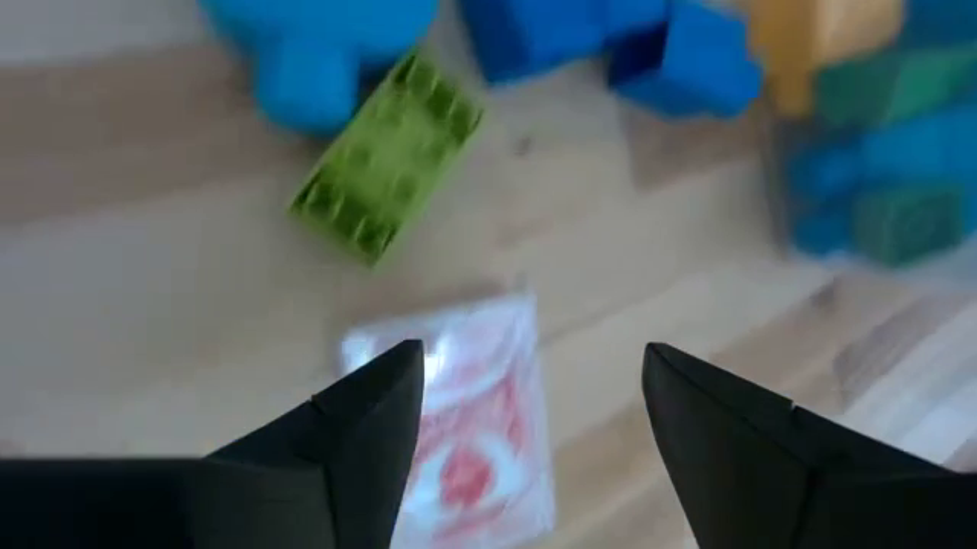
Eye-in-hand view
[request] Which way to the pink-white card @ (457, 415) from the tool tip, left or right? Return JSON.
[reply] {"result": "left"}
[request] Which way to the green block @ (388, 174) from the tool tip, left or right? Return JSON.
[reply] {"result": "left"}
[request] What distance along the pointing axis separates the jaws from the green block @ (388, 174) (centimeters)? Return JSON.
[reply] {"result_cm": 5.5}
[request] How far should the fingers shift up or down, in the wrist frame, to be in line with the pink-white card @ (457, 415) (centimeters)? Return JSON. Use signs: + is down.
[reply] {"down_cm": 6.0}
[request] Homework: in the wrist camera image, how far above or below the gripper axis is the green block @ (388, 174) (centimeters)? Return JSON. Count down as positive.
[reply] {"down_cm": -3.2}
